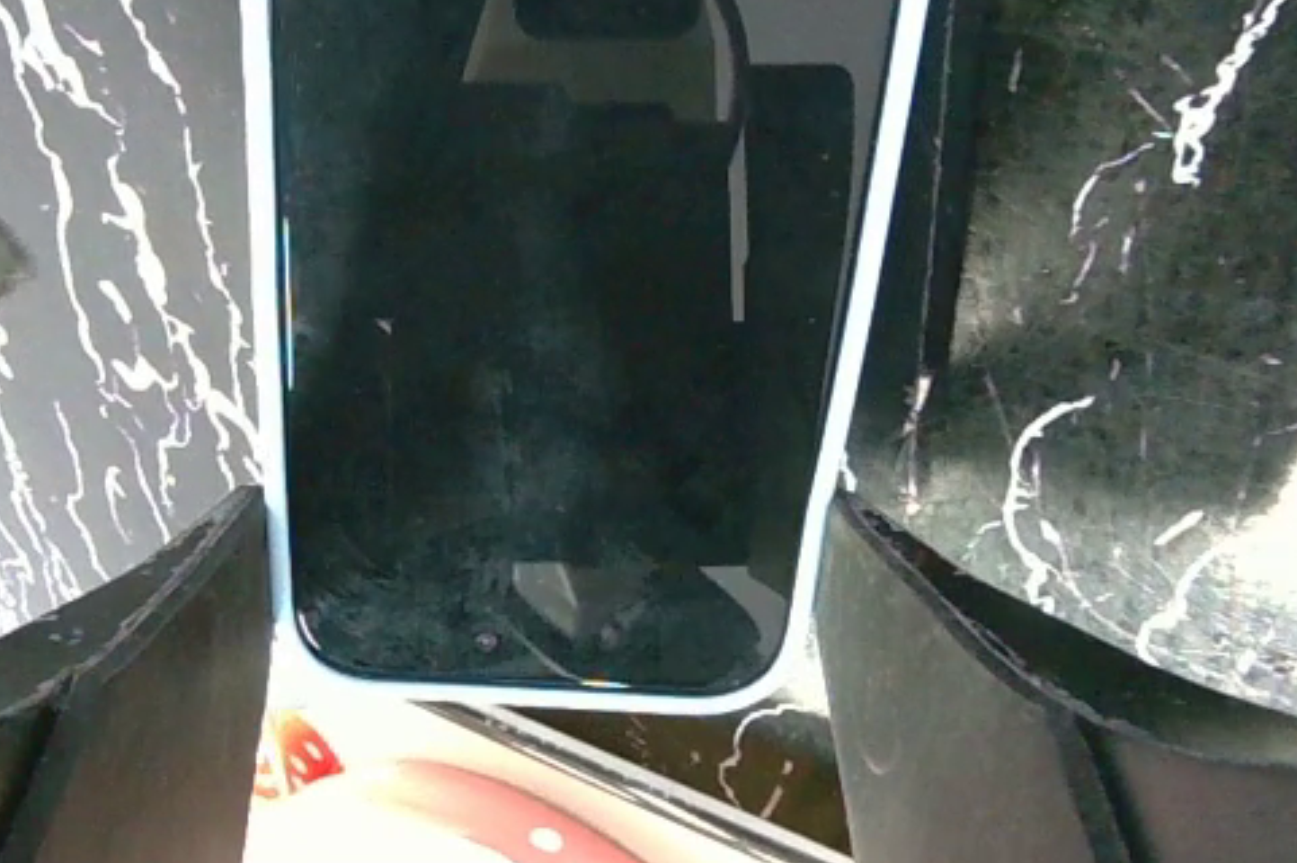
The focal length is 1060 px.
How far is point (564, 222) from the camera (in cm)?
12.3
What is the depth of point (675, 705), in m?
0.147
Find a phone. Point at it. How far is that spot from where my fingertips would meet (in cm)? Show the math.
Where the fingertips would meet: pixel (553, 513), depth ≈ 14.9 cm
Phone: pixel (570, 39), depth ≈ 11.5 cm
Ahead = object depth - fingertip depth = 11.5 - 14.9 = -3.4 cm
Right of the fingertips ≈ 0.2 cm
Down from the fingertips ≈ -5.6 cm
Straight-line distance = √(ahead² + right² + down²) = √((-3.4)² + 0.2² + (-5.6)²) = 6.6 cm
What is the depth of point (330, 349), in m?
0.129
